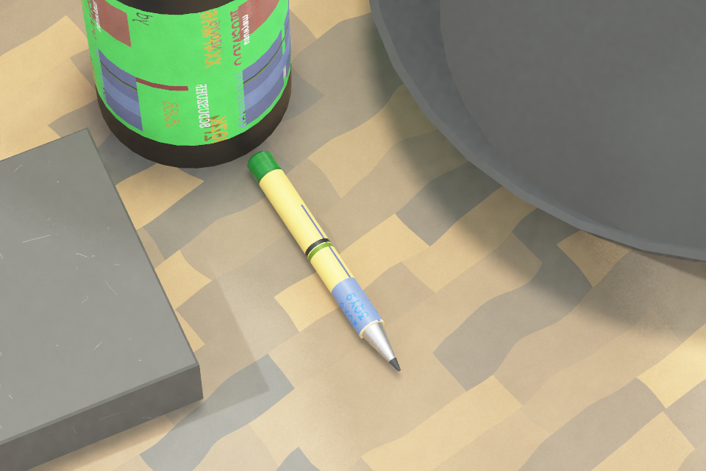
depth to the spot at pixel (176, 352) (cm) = 81.3
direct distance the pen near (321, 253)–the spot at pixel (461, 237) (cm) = 4.8
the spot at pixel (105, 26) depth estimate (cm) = 81.7
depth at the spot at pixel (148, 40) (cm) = 80.9
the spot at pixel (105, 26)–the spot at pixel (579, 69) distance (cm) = 17.0
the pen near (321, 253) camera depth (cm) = 85.0
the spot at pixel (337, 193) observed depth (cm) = 87.1
